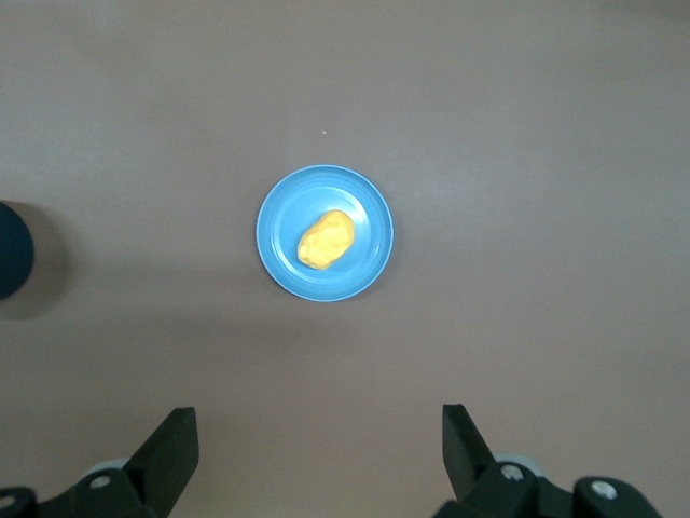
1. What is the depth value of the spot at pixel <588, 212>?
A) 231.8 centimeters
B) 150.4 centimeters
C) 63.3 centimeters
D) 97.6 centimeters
C)
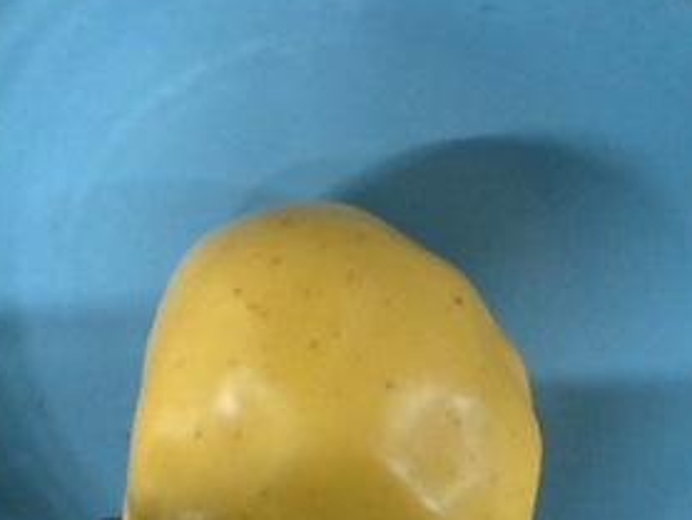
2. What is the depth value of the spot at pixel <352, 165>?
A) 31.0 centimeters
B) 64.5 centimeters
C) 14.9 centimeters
C)
